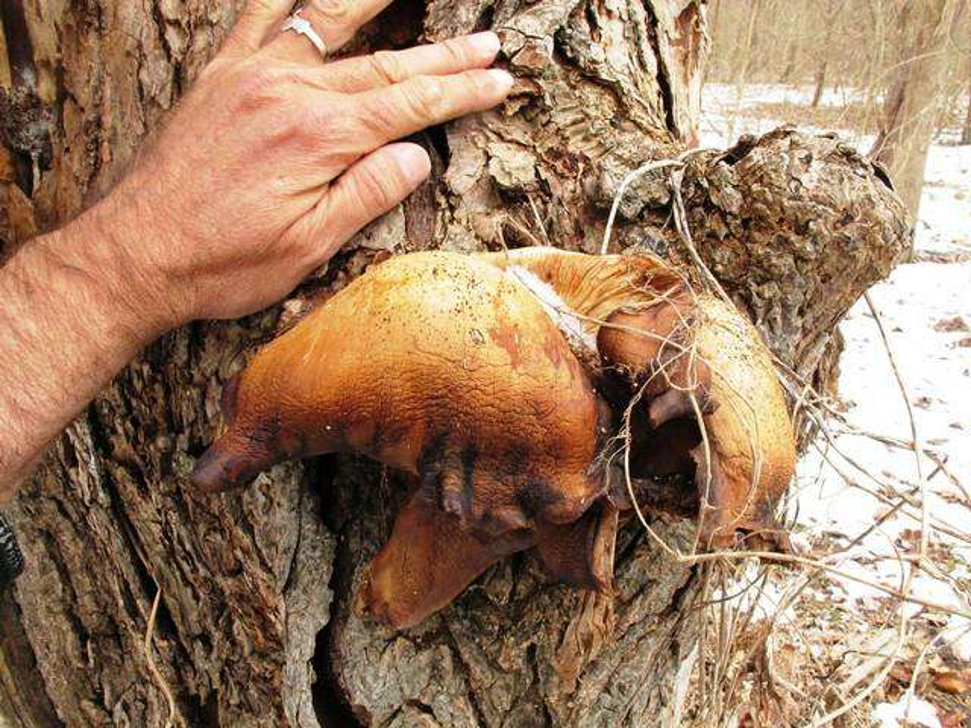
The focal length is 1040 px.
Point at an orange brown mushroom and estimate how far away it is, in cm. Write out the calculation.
Pixel: (518, 413)
Endpoints: (226, 413), (786, 413)
Size in the image = 786 - 226 = 560 px
True size ≈ 24.0 cm
Distance = focal length * true size / size in the image = 1040 * 24.0 / 560 = 44.6 cm
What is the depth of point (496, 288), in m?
0.434
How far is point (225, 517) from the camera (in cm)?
55.5
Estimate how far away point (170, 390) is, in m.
0.564
